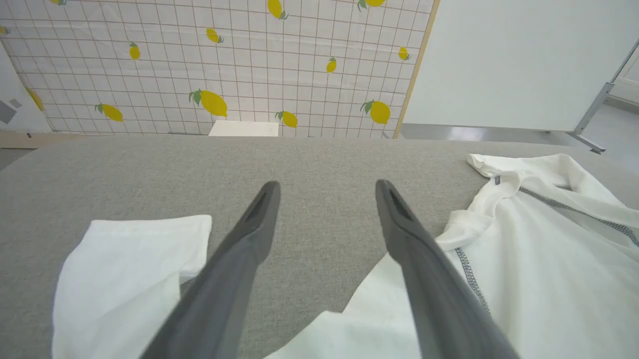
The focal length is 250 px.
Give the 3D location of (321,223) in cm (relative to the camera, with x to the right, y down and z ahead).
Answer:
(0.3, 5.2, 24.4)

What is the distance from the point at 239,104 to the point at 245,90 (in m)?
0.05

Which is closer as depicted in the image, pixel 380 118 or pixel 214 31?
pixel 214 31

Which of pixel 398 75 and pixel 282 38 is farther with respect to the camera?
pixel 398 75

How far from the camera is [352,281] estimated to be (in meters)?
0.20

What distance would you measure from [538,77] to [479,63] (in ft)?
1.10

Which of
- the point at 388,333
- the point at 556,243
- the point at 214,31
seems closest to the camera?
the point at 388,333

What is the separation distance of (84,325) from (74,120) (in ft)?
3.18

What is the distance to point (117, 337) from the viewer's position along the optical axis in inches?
5.94

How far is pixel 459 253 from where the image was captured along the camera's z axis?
0.23m

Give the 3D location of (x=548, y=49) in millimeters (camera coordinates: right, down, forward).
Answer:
(996, -527, 1009)

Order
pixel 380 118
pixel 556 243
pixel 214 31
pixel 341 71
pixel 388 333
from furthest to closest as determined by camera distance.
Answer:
pixel 380 118 → pixel 341 71 → pixel 214 31 → pixel 556 243 → pixel 388 333

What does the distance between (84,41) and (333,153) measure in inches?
32.62

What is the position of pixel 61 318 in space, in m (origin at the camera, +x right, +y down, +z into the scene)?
(-0.180, 0.104, 0.158)

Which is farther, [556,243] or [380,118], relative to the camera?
[380,118]

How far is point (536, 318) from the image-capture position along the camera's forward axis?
0.608 ft

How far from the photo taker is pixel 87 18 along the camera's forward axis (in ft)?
2.06

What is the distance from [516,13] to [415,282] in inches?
50.77

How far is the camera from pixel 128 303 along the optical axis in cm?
16.9

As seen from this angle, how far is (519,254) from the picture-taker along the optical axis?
23.4cm

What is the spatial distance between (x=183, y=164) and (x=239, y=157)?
6.8cm

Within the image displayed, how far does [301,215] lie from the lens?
0.25 metres

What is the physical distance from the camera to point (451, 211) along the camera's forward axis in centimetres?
27.5
